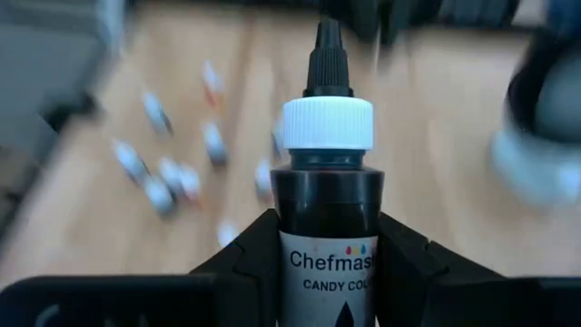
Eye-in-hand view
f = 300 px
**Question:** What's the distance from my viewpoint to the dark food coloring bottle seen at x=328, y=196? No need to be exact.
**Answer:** 77 mm

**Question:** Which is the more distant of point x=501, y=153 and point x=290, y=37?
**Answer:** point x=290, y=37

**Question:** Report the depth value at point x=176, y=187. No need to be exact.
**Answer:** 277 mm

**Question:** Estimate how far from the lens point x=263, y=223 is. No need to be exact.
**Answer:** 86 mm

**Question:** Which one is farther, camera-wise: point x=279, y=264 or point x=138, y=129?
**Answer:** point x=138, y=129

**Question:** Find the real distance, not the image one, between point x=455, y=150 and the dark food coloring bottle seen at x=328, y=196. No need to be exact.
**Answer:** 350 mm

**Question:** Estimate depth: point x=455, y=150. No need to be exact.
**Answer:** 367 mm

